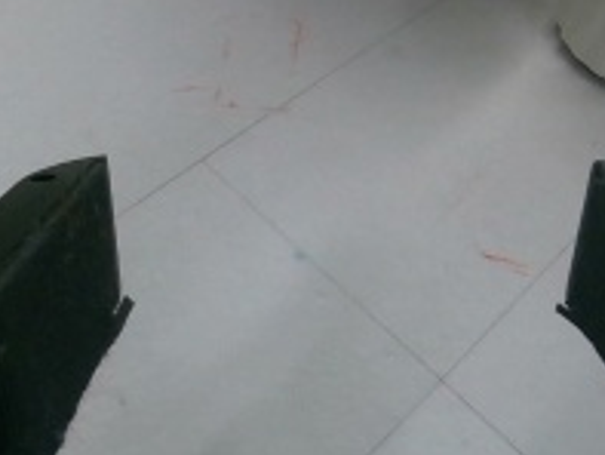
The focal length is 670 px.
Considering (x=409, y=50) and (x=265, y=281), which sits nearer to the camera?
(x=265, y=281)

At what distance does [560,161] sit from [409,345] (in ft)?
0.272

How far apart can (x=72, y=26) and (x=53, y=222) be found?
6.03 inches

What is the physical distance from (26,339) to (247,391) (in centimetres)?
8.5

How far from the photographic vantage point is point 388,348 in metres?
0.165

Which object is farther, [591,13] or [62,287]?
[591,13]

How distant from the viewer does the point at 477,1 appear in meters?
0.244

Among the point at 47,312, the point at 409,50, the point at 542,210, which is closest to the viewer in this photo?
the point at 47,312

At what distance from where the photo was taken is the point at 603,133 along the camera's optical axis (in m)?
0.215

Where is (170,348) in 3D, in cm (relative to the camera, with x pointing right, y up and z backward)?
(-3.2, -2.9, -15.9)

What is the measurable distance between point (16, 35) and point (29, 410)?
0.170 metres

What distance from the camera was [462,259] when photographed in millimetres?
183

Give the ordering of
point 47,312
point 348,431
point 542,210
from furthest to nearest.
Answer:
1. point 542,210
2. point 348,431
3. point 47,312

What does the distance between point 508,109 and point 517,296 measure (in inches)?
2.73

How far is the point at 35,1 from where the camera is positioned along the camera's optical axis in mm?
224

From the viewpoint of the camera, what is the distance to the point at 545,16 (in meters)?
0.244

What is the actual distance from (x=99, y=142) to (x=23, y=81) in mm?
34

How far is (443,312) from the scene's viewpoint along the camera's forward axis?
173 millimetres

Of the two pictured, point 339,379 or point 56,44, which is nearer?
point 339,379

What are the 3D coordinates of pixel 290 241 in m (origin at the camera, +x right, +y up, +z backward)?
(-0.003, -0.004, -0.181)

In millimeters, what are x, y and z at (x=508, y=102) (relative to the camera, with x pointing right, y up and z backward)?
(67, 40, -218)

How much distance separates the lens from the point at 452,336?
16.9cm

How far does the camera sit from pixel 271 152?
19.7 cm
